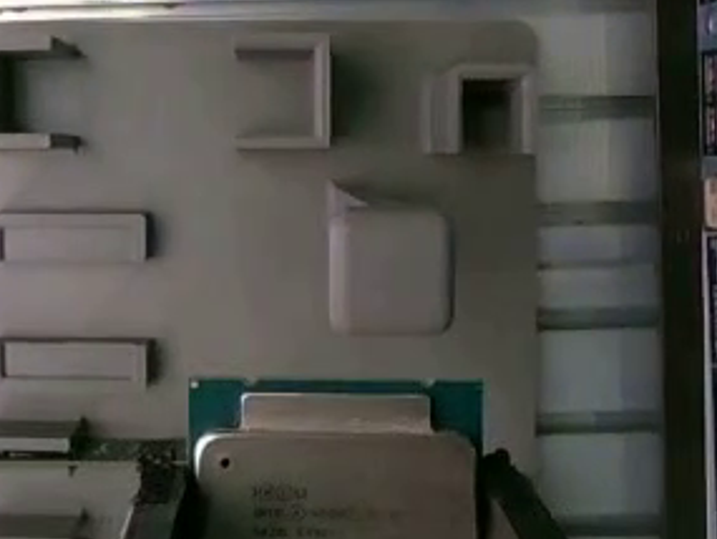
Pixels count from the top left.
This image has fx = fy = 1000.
3D dist the grey fixture plate seen at 217,162 to pixel 310,212:
0.039 m
pixel 524,278 to pixel 36,177 straight line:
0.185 m
distance camera to the grey fixture plate seen at 217,162:
0.364 m
viewer distance to pixel 524,278:
0.381 m
measured distance pixel 340,31 to pixel 496,127:
0.067 m
pixel 496,127 observed depth:
0.361 m
pixel 383,76 z distance from camera:
0.367 m
pixel 285,64 distance from lens:
0.360 m
